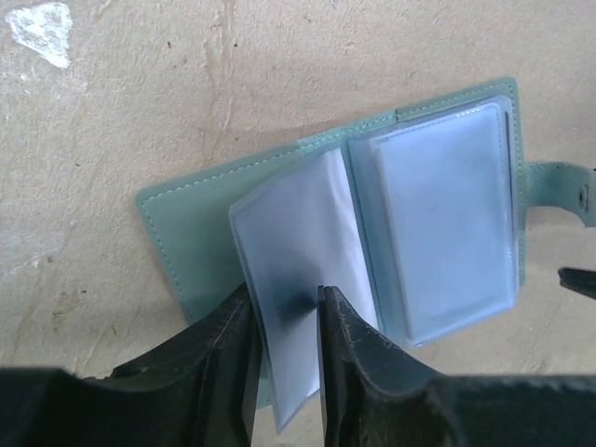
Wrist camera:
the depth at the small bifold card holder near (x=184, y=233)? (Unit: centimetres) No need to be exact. 15 centimetres
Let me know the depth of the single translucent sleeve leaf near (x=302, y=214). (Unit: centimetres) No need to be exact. 14 centimetres
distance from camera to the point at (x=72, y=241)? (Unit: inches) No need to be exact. 5 inches
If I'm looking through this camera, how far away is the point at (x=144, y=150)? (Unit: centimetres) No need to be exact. 14 centimetres
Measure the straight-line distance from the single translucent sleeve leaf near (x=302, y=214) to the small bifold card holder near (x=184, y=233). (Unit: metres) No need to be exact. 0.04 metres
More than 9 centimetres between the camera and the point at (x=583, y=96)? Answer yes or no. yes
